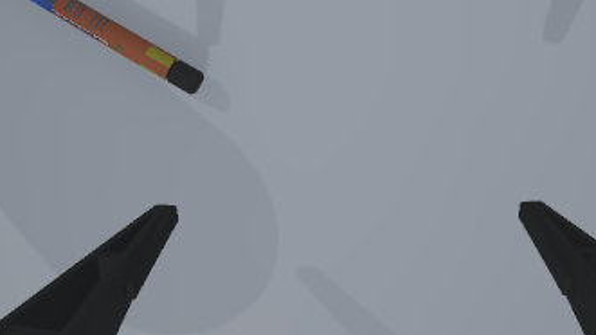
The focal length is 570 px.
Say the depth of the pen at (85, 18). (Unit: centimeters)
15.0 centimeters

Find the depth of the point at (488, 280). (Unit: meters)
0.178 meters

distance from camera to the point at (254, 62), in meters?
0.158 meters

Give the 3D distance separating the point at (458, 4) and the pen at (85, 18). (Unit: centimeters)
10.4 centimeters

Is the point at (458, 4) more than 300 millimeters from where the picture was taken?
Nope

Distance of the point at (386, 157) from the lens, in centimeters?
16.5 centimeters

